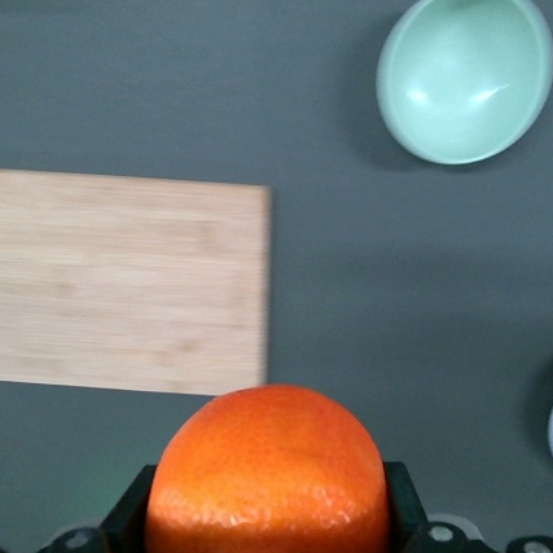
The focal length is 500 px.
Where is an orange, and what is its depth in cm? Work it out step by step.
Pixel: (268, 499)
Edge pixels: (148, 503), (387, 503)
Size in the image = 387 - 148 = 239 px
True size: about 6.0 cm
Depth = focal length * true size / size in the image = 500 * 6.0 / 239 = 12.6 cm
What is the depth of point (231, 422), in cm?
13.1
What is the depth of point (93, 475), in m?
0.640
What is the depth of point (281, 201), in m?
0.499
